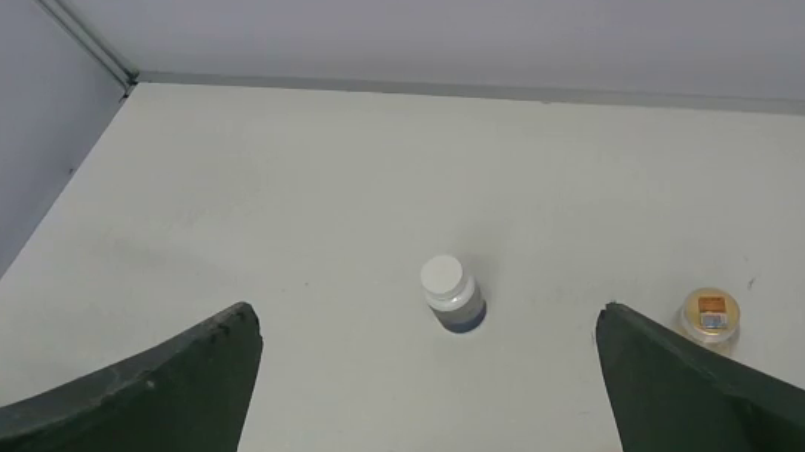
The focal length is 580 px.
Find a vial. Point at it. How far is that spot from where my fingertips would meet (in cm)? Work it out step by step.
Where the fingertips would meet: at (429, 312), depth: about 14.9 cm
Vial: at (454, 295), depth: about 51.6 cm
Ahead = object depth - fingertip depth = 51.6 - 14.9 = 36.7 cm
Right of the fingertips: about 1.9 cm
Down from the fingertips: about 2.8 cm
Straight-line distance = sqrt(ahead^2 + right^2 + down^2) = sqrt(36.7^2 + 1.9^2 + 2.8^2) = 36.9 cm
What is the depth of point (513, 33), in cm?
65.9
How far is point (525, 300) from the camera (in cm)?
57.6
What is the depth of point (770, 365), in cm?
48.4
